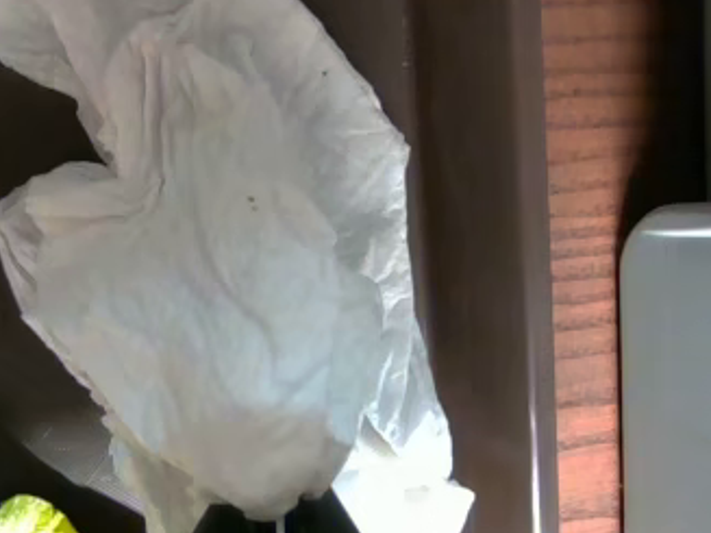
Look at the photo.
* **farther target (pixel column 457, row 257, pixel column 161, row 225):** pixel column 457, row 257
* **larger camera distance pixel column 679, row 96 or pixel column 238, row 109:** pixel column 679, row 96
* **pixel column 231, row 453 distance from viewpoint:** 7.8 cm
* **pixel column 683, row 264 z-depth:** 12.6 cm
* **distance camera to pixel column 205, row 5:** 9.4 cm
* **measured distance pixel column 238, row 109 to pixel column 679, row 96:** 8.7 cm
* **est. distance pixel column 205, row 5 to pixel column 457, row 257:** 5.8 cm
